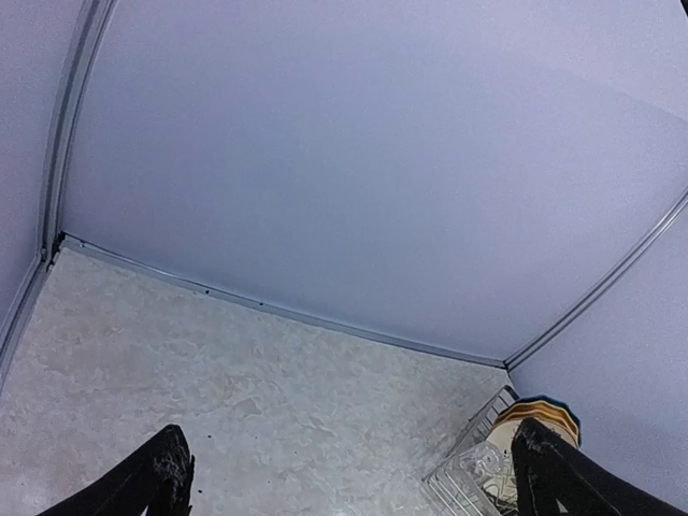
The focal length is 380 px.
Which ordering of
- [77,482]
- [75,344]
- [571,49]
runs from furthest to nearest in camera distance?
[571,49] > [75,344] > [77,482]

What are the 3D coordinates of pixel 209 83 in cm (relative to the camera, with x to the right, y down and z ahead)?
(-16.8, -21.6, 41.4)

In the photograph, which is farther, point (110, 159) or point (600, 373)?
point (600, 373)

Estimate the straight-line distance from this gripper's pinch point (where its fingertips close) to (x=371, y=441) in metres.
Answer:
0.55

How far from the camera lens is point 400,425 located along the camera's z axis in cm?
63.8

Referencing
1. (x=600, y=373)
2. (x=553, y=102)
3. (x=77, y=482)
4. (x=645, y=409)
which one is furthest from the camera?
(x=600, y=373)

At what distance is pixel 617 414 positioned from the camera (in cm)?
73.3

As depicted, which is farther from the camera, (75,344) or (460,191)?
(460,191)

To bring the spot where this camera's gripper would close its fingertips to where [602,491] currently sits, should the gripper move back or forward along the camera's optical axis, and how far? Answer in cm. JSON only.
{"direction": "back", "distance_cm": 4.1}

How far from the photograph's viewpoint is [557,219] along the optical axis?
0.69 m

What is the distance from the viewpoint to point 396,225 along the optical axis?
0.62 metres

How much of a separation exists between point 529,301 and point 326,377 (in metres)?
0.55

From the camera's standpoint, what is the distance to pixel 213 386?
0.49 metres

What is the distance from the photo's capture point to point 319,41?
405mm

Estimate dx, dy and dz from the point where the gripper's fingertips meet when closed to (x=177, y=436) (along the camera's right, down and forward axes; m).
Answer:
(-0.047, -0.002, -0.004)

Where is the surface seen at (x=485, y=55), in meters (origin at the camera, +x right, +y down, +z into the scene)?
(0.192, -0.278, 0.445)

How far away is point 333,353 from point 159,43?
0.57m

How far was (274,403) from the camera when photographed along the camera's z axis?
0.53m

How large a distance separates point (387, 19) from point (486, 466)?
25.53 inches

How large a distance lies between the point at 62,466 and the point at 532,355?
114.0 centimetres

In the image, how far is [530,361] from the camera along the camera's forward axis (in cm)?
101.8

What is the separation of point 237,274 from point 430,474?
484 millimetres

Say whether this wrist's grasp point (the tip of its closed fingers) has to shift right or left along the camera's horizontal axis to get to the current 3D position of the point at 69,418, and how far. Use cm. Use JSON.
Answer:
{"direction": "left", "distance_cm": 32.4}

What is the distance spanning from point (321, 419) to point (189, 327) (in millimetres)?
249

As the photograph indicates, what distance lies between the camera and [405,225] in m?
0.63

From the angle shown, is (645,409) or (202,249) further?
(645,409)

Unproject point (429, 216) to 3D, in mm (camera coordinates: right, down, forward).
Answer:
(141, -71, 625)
